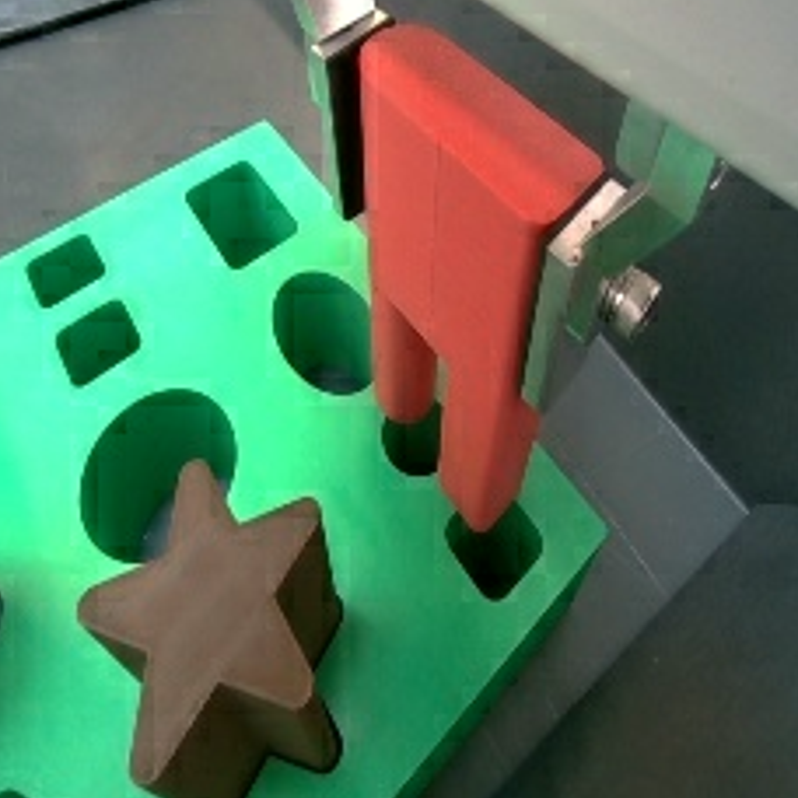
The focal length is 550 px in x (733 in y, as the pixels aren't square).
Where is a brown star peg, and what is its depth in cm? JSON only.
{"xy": [225, 631], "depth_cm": 11.5}
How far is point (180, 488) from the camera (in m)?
0.130
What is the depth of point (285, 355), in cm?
25.1
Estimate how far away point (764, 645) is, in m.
0.175
